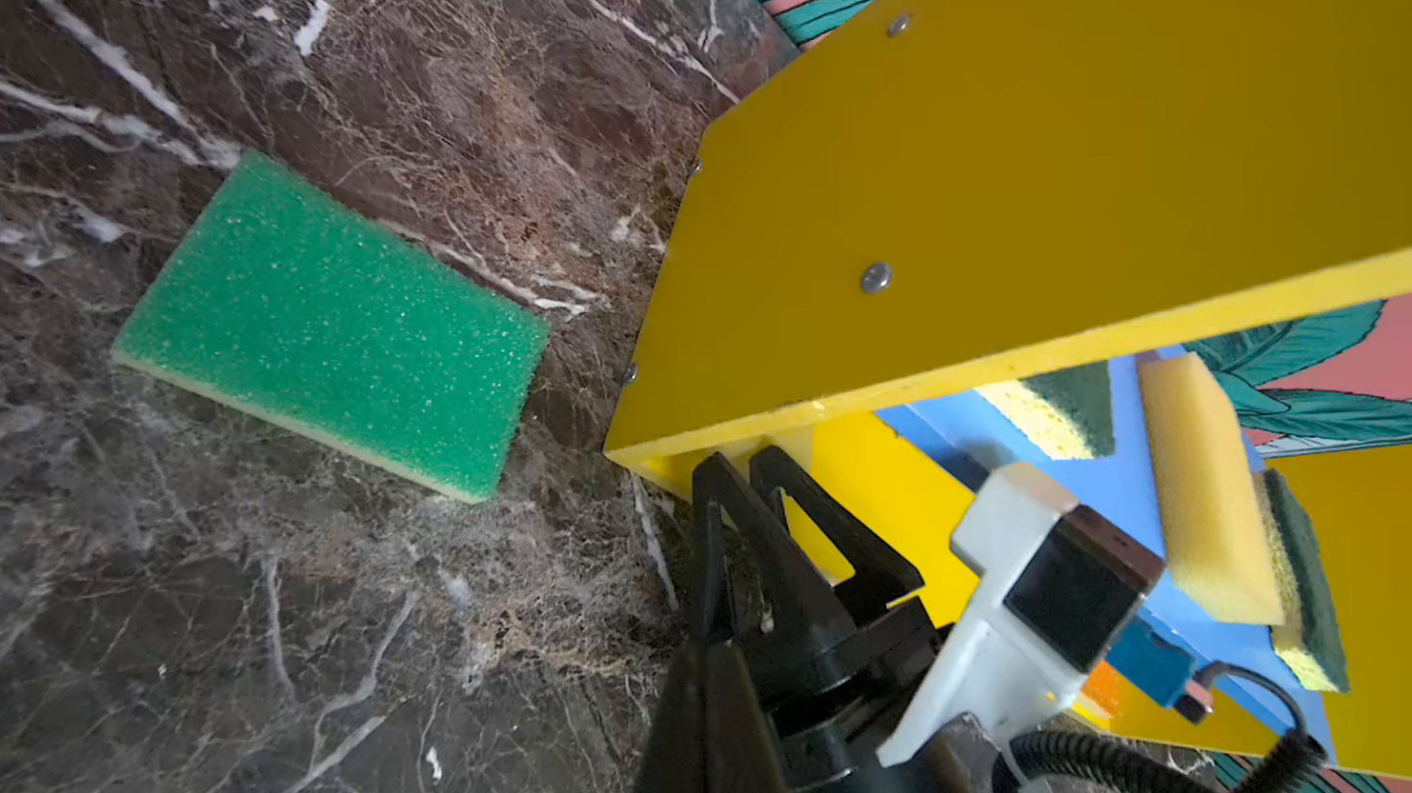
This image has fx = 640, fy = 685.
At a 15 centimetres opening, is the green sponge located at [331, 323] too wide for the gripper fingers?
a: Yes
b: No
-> b
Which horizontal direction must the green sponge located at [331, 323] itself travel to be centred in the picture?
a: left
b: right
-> b
